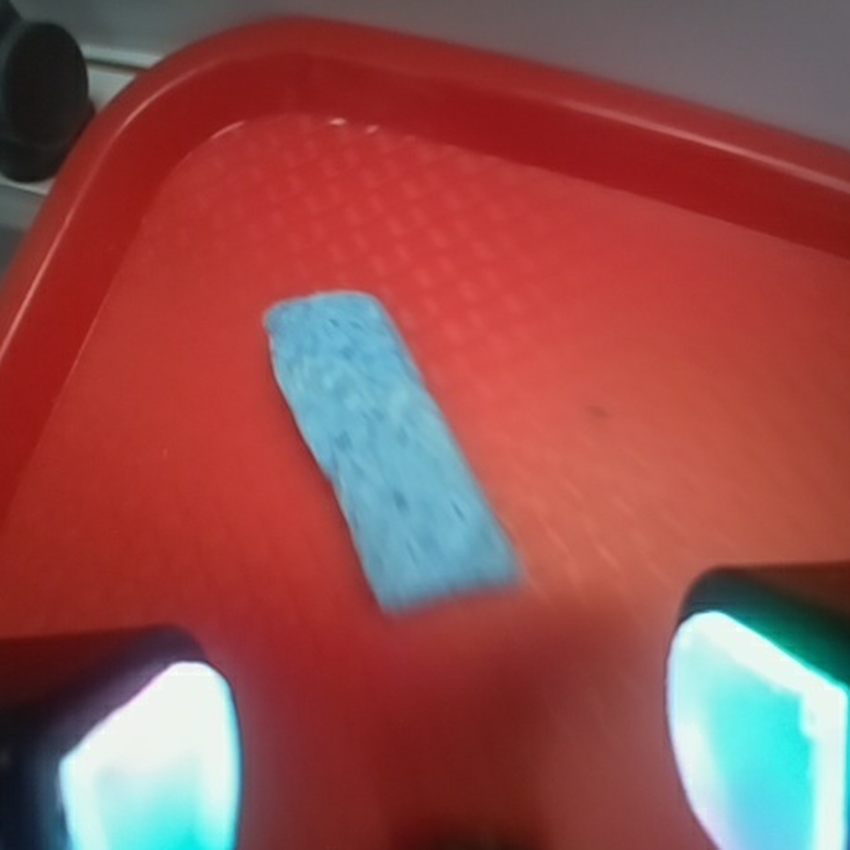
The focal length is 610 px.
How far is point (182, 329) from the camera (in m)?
0.146
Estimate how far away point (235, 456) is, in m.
0.139
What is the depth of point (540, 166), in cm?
15.0
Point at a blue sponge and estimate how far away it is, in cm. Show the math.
Position in the image: (426, 533)
Opposite edges: (317, 296), (454, 593)
Span in pixels = sqrt((454 - 317)**2 + (593 - 296)**2) = 327 px
Real span ~ 6.5 cm
Depth = focal length * real span / span in pixels = 610 * 6.5 / 327 = 12.1 cm
